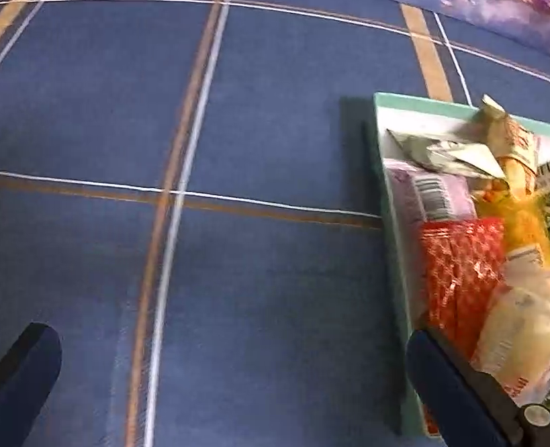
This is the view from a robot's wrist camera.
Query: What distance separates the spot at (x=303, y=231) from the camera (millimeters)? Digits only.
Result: 259
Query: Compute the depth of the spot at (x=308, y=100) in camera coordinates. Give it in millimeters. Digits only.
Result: 314
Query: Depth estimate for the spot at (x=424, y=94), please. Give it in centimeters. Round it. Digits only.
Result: 34
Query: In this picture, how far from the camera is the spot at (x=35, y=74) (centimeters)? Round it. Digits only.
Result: 29
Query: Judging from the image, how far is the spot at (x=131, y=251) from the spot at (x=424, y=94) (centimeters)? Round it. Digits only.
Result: 28
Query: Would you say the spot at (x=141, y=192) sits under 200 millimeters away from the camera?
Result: No
